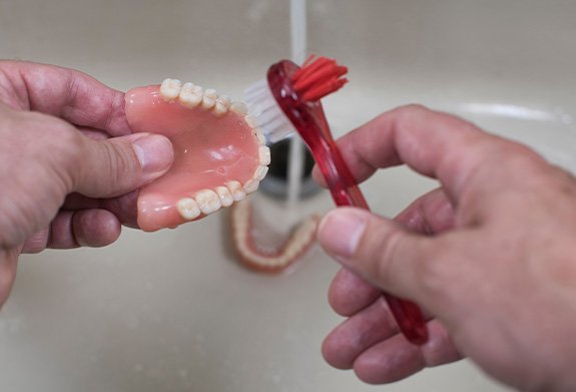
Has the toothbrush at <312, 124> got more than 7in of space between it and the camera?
yes
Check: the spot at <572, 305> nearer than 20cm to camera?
no
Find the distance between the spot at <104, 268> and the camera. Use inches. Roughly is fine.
The spot at <104, 268> sits about 22in away.
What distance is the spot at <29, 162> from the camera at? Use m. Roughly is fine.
0.35m.
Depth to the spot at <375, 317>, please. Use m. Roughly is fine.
The camera is 0.43m from the spot at <375, 317>.
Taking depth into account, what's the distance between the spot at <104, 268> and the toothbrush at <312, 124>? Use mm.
Approximately 216mm.
